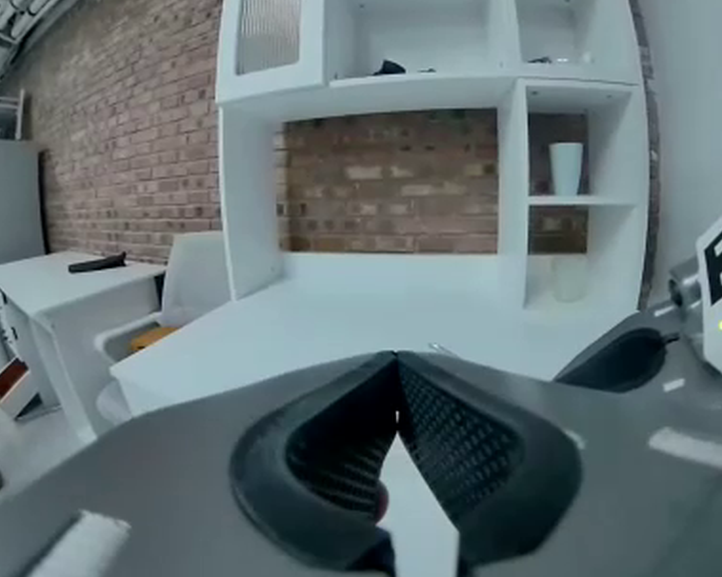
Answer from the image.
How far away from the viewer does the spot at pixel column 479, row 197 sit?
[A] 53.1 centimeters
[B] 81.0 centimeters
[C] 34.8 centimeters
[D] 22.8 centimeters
[B] 81.0 centimeters
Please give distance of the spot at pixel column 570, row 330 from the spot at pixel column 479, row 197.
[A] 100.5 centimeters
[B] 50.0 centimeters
[B] 50.0 centimeters
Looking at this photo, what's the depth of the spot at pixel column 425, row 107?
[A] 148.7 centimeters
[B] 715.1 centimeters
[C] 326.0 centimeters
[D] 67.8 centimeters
[D] 67.8 centimeters
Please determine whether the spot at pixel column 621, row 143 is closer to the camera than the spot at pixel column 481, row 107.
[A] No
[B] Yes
[B] Yes
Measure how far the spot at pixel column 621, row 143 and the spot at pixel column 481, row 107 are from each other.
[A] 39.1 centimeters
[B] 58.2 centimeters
[A] 39.1 centimeters
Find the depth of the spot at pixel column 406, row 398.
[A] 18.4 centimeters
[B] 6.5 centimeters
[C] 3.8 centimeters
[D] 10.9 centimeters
[D] 10.9 centimeters
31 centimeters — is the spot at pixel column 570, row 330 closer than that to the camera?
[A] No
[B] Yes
[A] No
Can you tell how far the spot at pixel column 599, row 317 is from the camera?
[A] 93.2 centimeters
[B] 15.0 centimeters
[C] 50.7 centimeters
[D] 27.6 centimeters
[C] 50.7 centimeters
